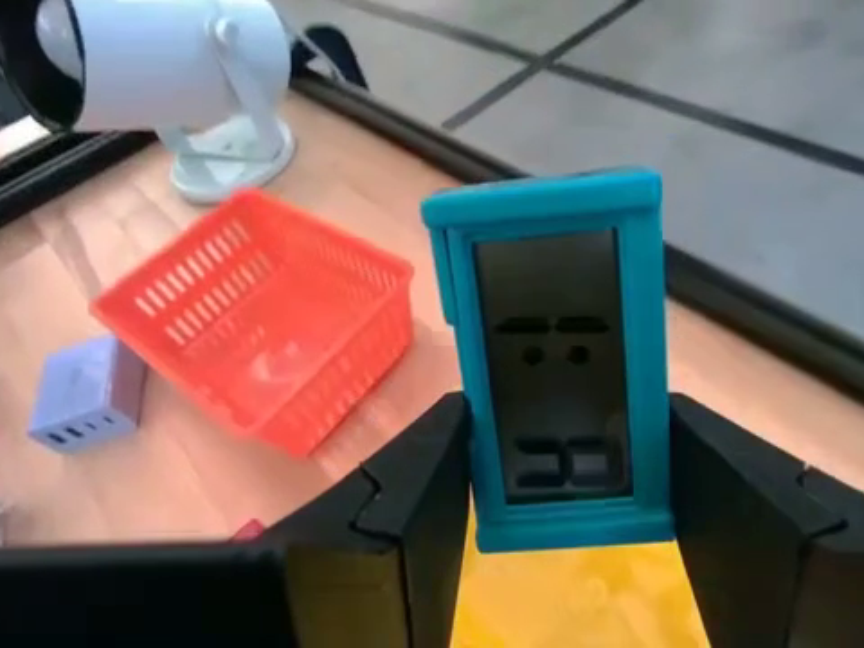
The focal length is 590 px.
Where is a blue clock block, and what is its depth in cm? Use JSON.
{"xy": [548, 243], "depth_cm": 8.8}
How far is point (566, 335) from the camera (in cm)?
9.1
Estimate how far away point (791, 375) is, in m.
0.282
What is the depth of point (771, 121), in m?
1.750
